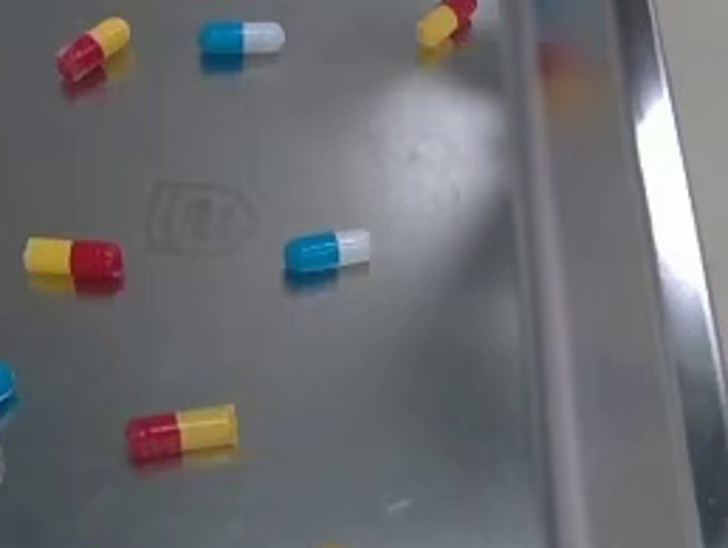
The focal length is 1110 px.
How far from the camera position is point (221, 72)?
27.1 cm

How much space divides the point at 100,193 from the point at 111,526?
0.263 ft

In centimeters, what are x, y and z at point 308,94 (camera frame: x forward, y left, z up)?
(26.8, 1.3, 4.2)

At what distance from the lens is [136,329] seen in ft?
0.74

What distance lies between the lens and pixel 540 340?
0.745ft

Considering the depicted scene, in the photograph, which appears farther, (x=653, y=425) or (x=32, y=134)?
(x=32, y=134)

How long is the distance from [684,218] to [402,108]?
75 millimetres

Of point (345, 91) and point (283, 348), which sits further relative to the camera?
point (345, 91)

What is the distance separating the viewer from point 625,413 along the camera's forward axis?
0.678 feet

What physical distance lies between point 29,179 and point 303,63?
72mm

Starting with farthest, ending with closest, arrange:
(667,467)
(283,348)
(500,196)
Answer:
(500,196), (283,348), (667,467)

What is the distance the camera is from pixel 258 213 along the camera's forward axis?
0.805ft

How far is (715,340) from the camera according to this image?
0.676ft

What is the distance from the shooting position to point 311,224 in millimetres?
245

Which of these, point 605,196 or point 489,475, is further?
point 605,196

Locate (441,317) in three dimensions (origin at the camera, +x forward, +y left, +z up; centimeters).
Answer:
(23.1, -1.6, -0.9)

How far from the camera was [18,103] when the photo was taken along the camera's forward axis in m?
0.26

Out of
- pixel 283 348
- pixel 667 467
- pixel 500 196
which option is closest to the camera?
pixel 667 467

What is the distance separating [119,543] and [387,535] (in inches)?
1.93

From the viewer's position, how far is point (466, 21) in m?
0.28

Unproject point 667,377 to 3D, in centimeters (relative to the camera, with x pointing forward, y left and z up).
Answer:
(20.4, -5.5, -1.9)

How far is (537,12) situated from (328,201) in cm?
7.5

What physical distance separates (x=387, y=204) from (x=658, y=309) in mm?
66
